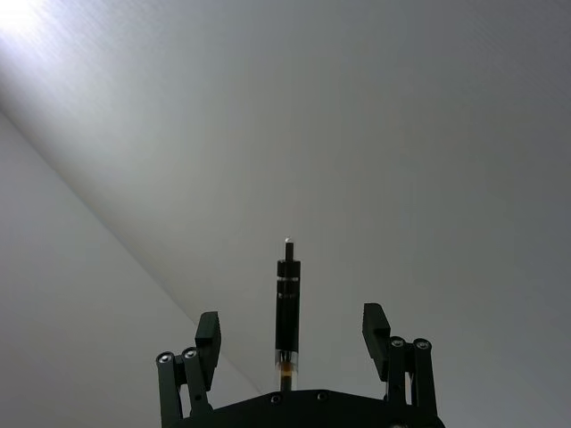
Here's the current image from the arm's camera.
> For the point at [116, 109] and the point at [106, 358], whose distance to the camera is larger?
the point at [106, 358]
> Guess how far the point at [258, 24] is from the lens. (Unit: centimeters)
31 centimetres
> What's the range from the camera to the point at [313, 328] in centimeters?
53 centimetres
